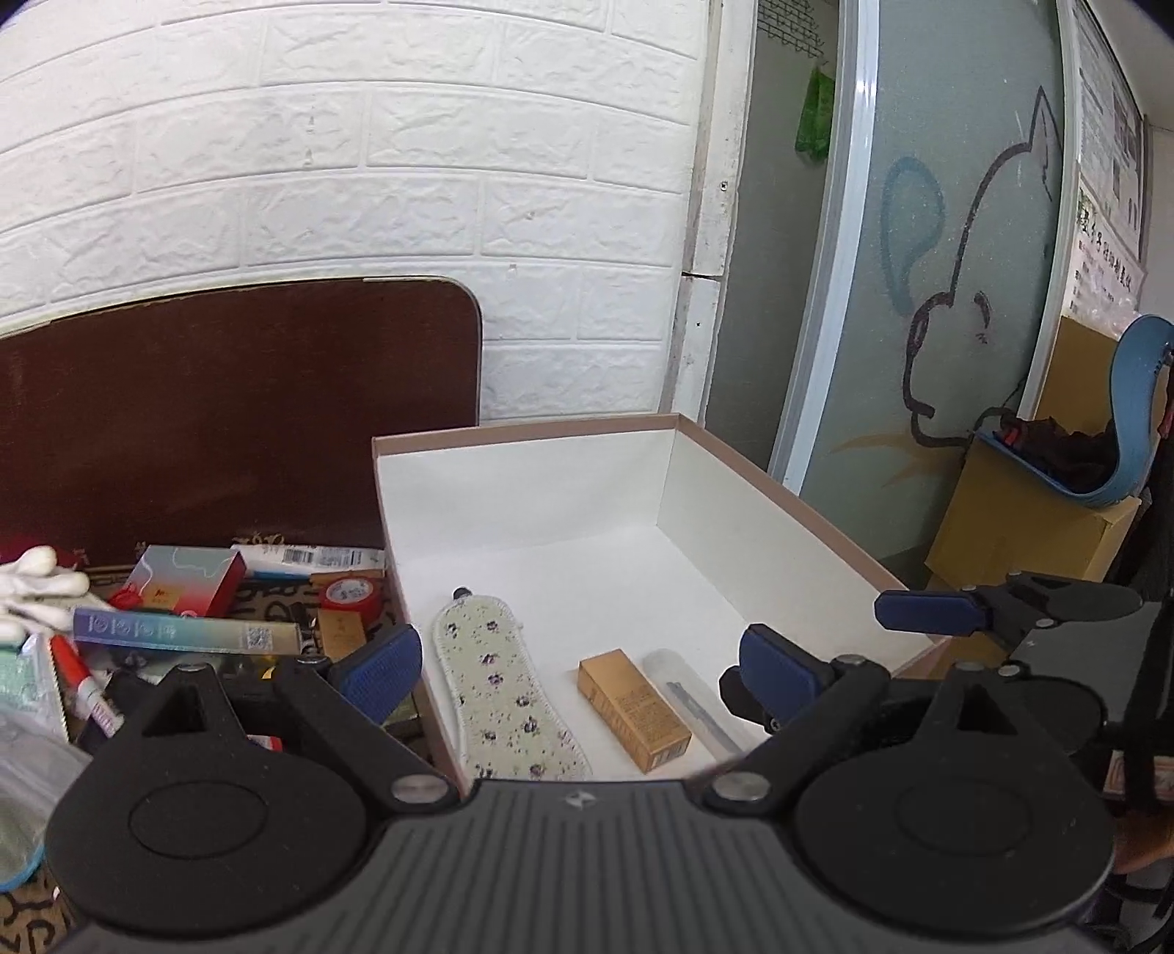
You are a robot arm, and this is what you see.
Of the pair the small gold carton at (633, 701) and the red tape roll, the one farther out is the red tape roll.
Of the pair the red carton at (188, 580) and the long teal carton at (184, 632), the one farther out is the red carton.
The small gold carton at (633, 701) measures 3.7 centimetres across.
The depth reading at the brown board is 35.1 centimetres.
